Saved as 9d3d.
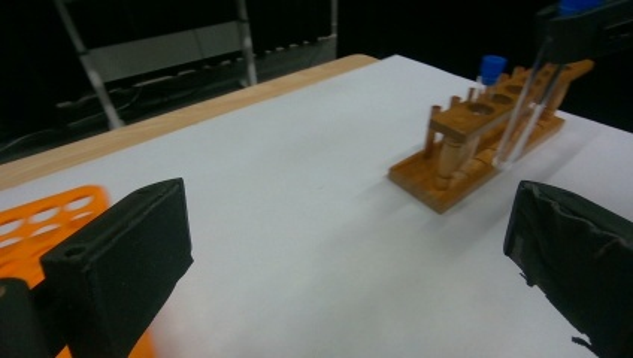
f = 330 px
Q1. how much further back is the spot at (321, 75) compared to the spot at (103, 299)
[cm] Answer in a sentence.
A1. The spot at (321, 75) is farther from the camera than the spot at (103, 299) by 54.4 centimeters.

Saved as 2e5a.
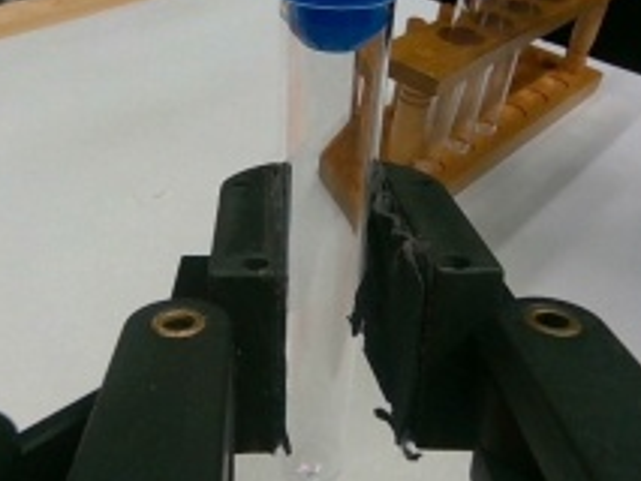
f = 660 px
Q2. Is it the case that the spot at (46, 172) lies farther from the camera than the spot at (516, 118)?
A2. no

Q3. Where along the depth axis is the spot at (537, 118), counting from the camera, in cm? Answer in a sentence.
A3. The scene depth at the spot at (537, 118) is 40.0 centimeters.

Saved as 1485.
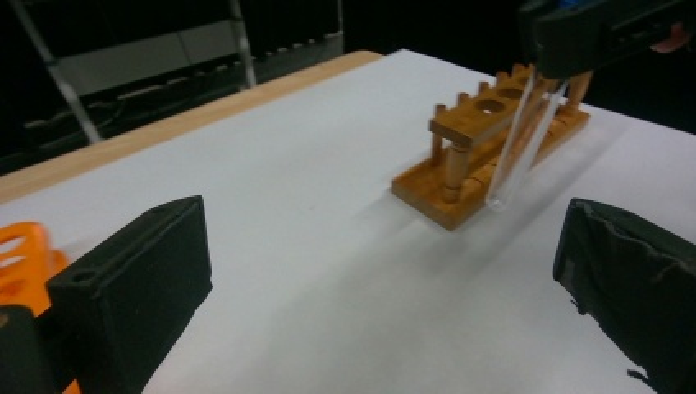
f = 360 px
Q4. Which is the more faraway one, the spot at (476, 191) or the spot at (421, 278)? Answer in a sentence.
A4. Given the spot at (476, 191) and the spot at (421, 278), the farther one from the lens is the spot at (476, 191).

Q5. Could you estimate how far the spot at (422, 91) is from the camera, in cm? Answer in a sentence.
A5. From the lens, the spot at (422, 91) is about 47.8 centimeters away.

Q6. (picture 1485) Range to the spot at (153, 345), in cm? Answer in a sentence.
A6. Judging by eye, the spot at (153, 345) is 6.8 centimeters from the camera.

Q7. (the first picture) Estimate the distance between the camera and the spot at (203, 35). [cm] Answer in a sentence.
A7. The spot at (203, 35) has a depth from the camera of 165.1 centimeters.

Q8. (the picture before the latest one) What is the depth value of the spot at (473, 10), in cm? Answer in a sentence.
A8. In camera coordinates, the spot at (473, 10) has a depth of 29.6 centimeters.

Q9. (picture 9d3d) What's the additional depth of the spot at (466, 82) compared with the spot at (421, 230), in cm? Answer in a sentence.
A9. Along the optical axis, the spot at (466, 82) is offset behind the spot at (421, 230) by 23.4 centimeters.

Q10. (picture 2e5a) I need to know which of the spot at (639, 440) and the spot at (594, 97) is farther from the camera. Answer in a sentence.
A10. Measured from the camera, the farther of the spot at (639, 440) and the spot at (594, 97) is the spot at (594, 97).

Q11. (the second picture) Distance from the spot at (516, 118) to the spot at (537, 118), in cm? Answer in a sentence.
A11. Between the spot at (537, 118) and the spot at (516, 118), the distance is 1.4 centimeters.

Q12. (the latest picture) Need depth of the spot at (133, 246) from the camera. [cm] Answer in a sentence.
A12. The distance between the lens and the spot at (133, 246) is 6.5 centimeters.

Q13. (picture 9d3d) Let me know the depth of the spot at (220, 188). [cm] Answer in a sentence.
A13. The camera sees the spot at (220, 188) at a depth of 33.2 centimeters.

